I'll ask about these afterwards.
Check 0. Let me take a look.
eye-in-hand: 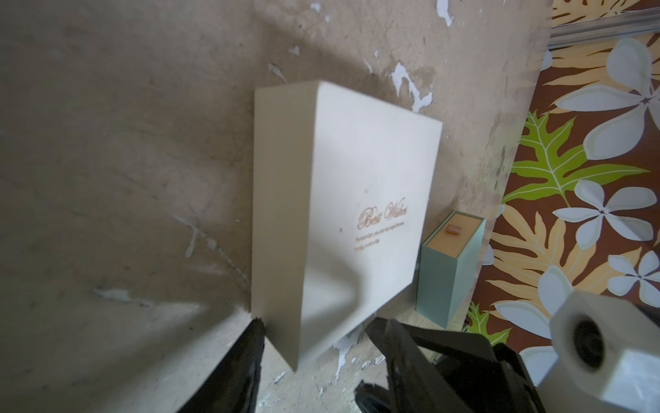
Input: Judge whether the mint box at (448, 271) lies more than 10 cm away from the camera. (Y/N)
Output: Y
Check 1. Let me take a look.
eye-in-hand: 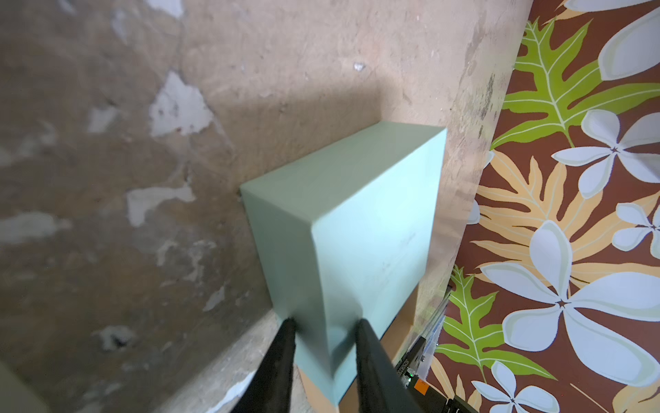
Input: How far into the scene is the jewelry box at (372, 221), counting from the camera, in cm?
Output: 7.8 cm
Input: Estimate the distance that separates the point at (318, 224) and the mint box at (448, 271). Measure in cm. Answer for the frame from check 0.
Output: 20.8 cm
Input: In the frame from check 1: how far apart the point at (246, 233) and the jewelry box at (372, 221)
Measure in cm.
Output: 4.5 cm
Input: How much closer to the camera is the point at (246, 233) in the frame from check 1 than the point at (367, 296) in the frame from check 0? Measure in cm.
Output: 2.2 cm
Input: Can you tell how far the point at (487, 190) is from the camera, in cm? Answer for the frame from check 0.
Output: 41.5 cm
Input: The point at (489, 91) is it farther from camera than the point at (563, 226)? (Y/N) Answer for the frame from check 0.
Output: N
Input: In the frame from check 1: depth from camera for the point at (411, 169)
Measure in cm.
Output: 9.1 cm
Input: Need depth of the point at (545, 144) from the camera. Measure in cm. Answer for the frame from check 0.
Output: 59.1 cm
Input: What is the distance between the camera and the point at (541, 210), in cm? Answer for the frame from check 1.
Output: 46.6 cm
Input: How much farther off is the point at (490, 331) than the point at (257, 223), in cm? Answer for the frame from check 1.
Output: 45.3 cm
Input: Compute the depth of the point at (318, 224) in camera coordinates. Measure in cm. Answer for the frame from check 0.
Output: 7.3 cm
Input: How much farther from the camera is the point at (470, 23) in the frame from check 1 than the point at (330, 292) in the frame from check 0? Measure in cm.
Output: 11.4 cm
